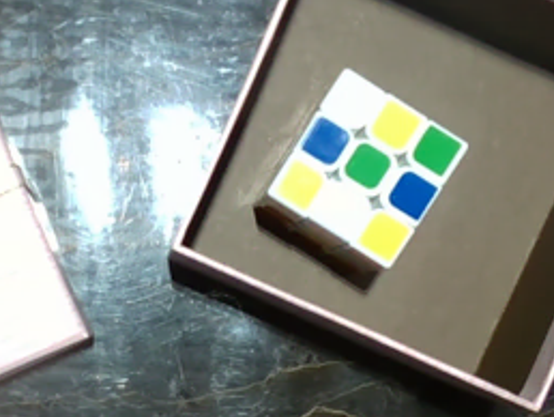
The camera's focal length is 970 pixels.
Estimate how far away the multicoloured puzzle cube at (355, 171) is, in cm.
36.4
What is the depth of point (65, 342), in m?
0.393
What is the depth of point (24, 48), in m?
0.421
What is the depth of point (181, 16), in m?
0.420
